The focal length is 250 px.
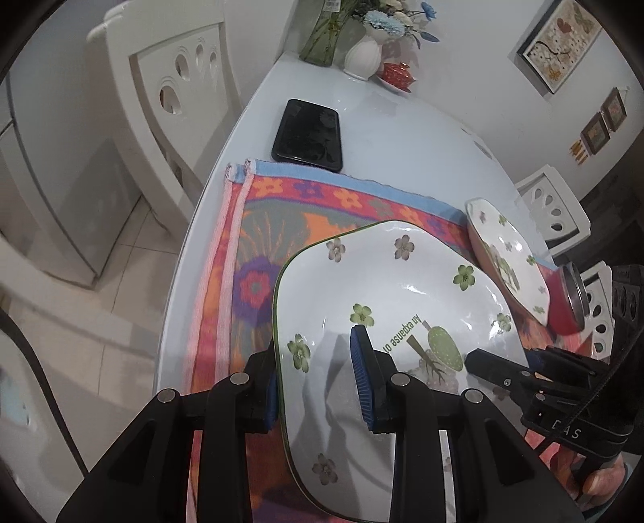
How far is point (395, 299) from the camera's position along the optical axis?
16.2 centimetres

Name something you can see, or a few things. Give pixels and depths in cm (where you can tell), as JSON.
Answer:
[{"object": "white chair", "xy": [160, 105], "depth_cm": 18.5}, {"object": "red jar", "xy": [568, 300]}]

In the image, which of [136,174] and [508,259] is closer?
[136,174]

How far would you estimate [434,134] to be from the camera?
47.1 cm

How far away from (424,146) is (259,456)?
0.498 metres

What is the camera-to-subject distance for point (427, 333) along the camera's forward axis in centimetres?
15.7

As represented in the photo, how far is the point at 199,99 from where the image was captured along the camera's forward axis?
27.4 cm

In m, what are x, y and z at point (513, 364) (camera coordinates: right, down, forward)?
(0.124, 0.061, 0.113)

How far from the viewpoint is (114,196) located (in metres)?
0.716

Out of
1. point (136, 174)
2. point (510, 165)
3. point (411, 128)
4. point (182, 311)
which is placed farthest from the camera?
point (510, 165)

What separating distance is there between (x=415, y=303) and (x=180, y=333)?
0.514ft

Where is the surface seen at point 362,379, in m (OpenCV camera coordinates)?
(0.016, 0.041, 0.084)

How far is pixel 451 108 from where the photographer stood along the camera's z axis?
26.25 inches

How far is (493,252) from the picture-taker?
276 mm

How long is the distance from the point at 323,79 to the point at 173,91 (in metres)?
0.357

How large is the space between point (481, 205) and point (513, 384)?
0.271m

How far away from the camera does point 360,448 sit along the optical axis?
3.87 inches

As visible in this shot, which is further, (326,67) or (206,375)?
(326,67)
